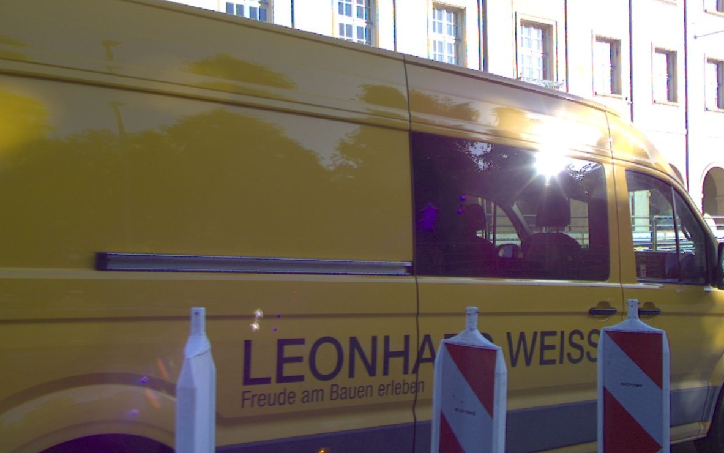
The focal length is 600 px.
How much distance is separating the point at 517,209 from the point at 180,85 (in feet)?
5.96

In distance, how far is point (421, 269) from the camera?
119 inches

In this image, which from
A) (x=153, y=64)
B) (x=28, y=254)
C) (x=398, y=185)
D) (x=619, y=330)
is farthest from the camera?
(x=398, y=185)

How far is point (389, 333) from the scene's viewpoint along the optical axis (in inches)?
113

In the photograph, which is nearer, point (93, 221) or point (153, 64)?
point (93, 221)

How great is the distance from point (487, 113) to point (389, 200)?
0.84 meters

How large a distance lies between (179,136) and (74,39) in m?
0.50

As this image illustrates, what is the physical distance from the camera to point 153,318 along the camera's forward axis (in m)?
2.33

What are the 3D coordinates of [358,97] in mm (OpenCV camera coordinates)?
(-14, -601, 2961)

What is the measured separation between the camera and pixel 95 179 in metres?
2.30

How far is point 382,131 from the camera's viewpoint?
299 cm

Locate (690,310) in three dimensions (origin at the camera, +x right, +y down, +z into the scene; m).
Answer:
(2.29, 0.56, 4.18)

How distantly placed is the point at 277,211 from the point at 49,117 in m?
0.94

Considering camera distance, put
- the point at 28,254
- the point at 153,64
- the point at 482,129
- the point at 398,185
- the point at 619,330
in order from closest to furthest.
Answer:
the point at 28,254, the point at 153,64, the point at 619,330, the point at 398,185, the point at 482,129

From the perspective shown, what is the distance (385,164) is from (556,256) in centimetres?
109

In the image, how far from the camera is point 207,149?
99.1 inches

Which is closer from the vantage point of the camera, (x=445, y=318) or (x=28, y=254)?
(x=28, y=254)

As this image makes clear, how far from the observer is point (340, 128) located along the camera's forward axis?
289cm

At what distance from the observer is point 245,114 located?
8.66 ft

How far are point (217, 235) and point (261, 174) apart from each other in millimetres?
327

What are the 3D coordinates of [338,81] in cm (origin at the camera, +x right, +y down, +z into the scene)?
(-11, -67, 291)

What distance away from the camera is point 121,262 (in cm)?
231

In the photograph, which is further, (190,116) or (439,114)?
(439,114)
